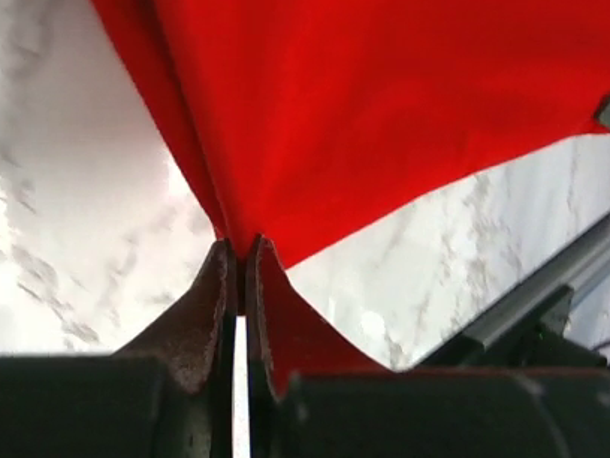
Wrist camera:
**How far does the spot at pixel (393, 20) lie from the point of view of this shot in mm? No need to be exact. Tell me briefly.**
I'd estimate 219 millimeters.

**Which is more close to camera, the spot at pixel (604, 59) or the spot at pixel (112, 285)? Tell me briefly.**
Going with the spot at pixel (112, 285).

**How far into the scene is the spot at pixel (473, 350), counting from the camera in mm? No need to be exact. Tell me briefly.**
488 millimeters.

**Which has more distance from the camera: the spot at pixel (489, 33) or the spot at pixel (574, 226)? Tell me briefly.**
The spot at pixel (574, 226) is farther.

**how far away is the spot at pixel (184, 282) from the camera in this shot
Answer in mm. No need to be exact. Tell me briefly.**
Depth: 226 millimeters.

